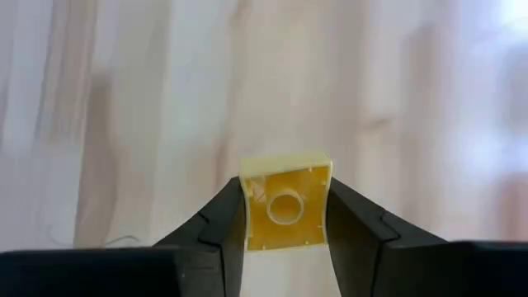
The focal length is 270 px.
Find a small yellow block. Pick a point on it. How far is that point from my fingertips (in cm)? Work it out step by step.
Where the fingertips would meet: at (288, 192), depth: about 10.9 cm
Small yellow block: at (285, 180), depth: about 9.0 cm
Forward = object depth - fingertip depth = 9.0 - 10.9 = -1.9 cm
Right of the fingertips: about -0.3 cm
Down from the fingertips: about -0.7 cm
Distance = sqrt(forward^2 + right^2 + down^2) = sqrt((-1.9)^2 + (-0.3)^2 + (-0.7)^2) = 2.0 cm
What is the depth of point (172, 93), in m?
0.17
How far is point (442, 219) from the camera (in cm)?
18.7
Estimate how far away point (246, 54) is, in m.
0.17
